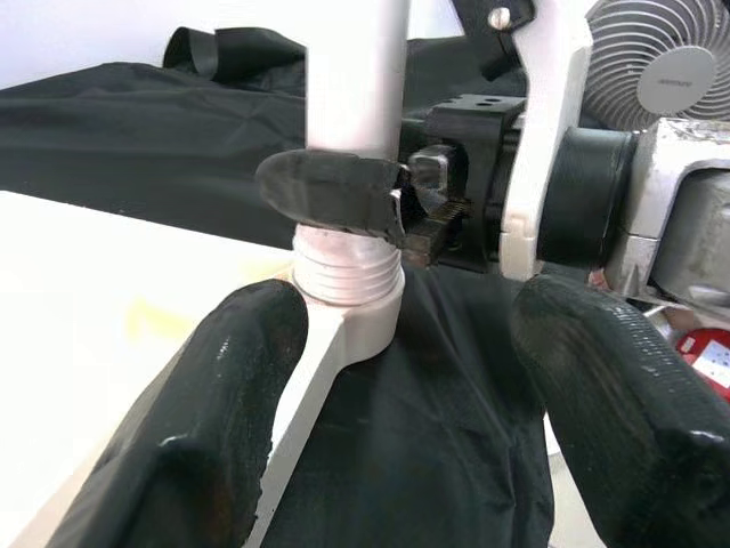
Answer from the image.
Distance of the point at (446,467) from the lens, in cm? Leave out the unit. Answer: 17.3
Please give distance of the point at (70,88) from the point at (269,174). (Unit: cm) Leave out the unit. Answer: 43.7
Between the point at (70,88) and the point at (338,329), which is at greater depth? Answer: point at (70,88)
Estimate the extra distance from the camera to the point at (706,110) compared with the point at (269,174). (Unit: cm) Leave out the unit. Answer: 25.6
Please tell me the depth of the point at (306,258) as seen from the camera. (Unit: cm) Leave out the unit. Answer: 19.3
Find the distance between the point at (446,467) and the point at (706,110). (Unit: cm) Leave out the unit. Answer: 44.0
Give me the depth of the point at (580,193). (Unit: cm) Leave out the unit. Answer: 12.9
